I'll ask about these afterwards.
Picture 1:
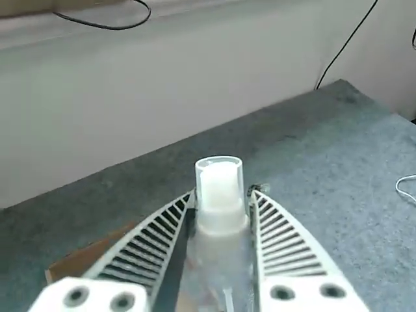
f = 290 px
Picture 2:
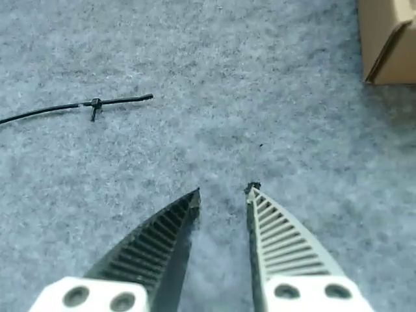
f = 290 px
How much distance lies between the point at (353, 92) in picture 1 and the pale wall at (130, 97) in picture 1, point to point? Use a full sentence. A string stretched from the point at (353, 92) in picture 1 to the pale wall at (130, 97) in picture 1 would measure 518 millimetres.
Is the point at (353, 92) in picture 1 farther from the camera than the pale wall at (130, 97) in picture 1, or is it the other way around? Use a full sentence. Of the point at (353, 92) in picture 1 and the pale wall at (130, 97) in picture 1, the more remote from the camera is the point at (353, 92) in picture 1.
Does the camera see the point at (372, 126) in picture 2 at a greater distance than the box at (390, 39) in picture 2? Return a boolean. true
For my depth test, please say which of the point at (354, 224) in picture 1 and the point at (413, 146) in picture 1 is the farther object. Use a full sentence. Between the point at (354, 224) in picture 1 and the point at (413, 146) in picture 1, the more distant from the lens is the point at (413, 146) in picture 1.
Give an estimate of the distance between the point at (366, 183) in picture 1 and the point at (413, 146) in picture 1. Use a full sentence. As the crow flies, the point at (366, 183) in picture 1 to the point at (413, 146) in picture 1 is 153 millimetres.
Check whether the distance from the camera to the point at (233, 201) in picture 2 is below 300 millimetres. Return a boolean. true
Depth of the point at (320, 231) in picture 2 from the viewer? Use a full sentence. In camera coordinates, the point at (320, 231) in picture 2 has a depth of 129 millimetres.
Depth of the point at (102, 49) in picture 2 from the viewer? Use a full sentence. By my estimate, the point at (102, 49) in picture 2 is 186 millimetres from the camera.
